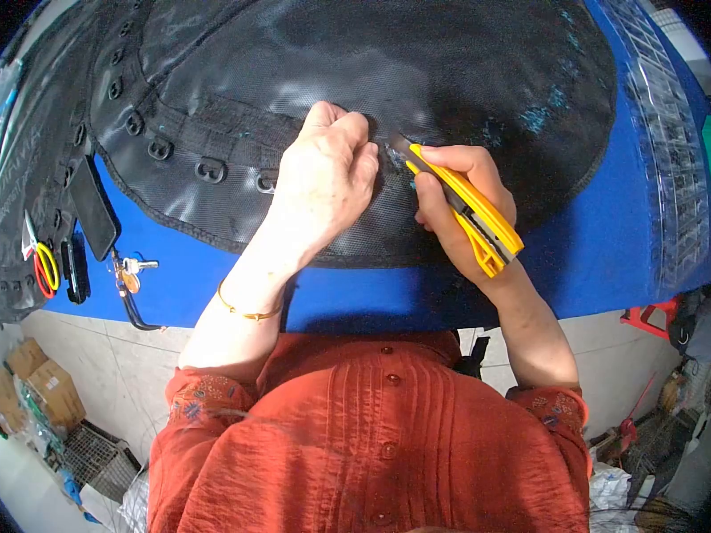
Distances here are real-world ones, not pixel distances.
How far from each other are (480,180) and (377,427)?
0.201 metres

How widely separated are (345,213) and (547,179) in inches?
9.72

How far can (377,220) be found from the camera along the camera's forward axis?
273 mm

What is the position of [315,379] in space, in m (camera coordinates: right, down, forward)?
(-0.034, 0.094, 0.212)

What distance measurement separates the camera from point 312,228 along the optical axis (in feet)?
0.643

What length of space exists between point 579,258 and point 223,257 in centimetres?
43.4

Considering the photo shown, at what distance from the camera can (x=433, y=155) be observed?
7.68 inches

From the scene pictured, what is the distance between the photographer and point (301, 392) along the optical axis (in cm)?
19.5

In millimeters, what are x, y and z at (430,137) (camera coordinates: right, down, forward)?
(76, -130, 245)

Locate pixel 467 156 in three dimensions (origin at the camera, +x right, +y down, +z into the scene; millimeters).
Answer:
(82, -82, 176)

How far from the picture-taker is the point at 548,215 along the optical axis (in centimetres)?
25.7

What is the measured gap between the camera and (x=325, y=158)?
0.187 m

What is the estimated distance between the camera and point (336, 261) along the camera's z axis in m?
0.279

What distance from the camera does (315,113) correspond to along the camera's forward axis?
20.5 cm

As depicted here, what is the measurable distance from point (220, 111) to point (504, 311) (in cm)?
36.6

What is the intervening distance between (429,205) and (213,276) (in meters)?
0.238

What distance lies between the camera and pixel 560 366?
242mm

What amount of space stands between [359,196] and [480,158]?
9.8 cm
